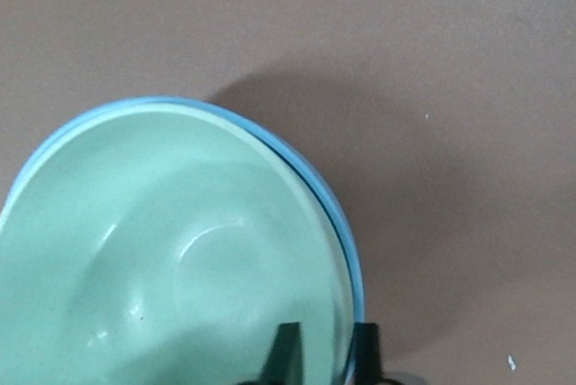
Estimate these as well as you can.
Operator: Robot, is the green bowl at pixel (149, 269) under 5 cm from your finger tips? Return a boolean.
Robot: False
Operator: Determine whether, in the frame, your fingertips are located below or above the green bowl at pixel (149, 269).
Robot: Below
